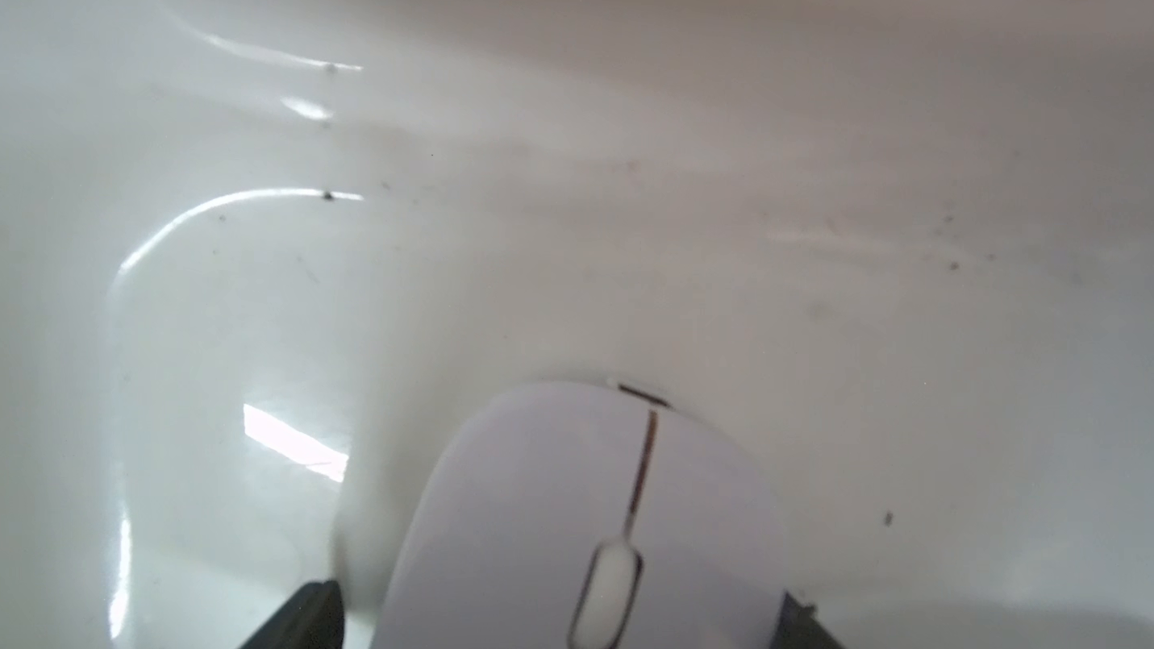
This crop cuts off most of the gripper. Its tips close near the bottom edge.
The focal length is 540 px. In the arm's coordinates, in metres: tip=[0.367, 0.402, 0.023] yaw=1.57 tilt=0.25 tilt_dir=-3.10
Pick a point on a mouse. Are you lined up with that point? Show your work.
Mouse: at (540, 478)
Where the gripper would land: (549, 610)
Offset right in the image ≈ -0.001 m
Offset up in the image ≈ 0.029 m
Image right, in the arm's axes = (cos(yaw), sin(yaw)) = (cos(1.57), sin(1.57)) = (0.001, 1.000)
Image up, in the arm's axes = (-sin(yaw), cos(yaw)) = (-1.000, 0.001)
Move = offset right × image right + offset up × image up = -0.001 × (0.001, 1.000) + 0.029 × (-1.000, 0.001) = (-0.029, -0.001) m
New position = tip + move = (0.367, 0.402) + (-0.029, -0.001) = (0.338, 0.401) m
Distance to move = √((-0.029)² + (-0.001)²) = 0.029 m
Lined up (within 0.02 m)? 0.029 ≥ 0.02, so no
